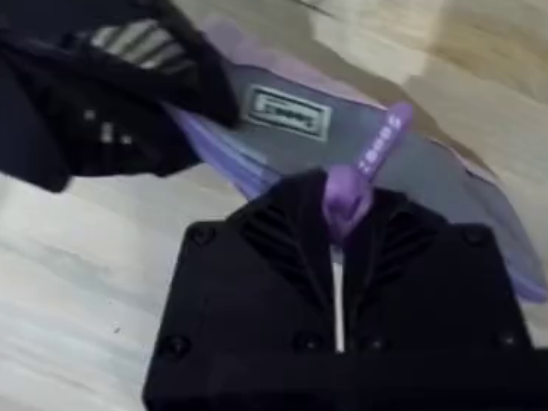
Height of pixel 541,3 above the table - 0 centimetres
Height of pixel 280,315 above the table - 23 centimetres
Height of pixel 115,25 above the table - 15 centimetres
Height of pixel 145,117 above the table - 14 centimetres
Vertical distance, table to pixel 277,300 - 23 centimetres
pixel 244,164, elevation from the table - 13 centimetres
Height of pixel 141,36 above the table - 15 centimetres
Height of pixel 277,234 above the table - 21 centimetres
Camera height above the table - 33 centimetres
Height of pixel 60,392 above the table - 0 centimetres
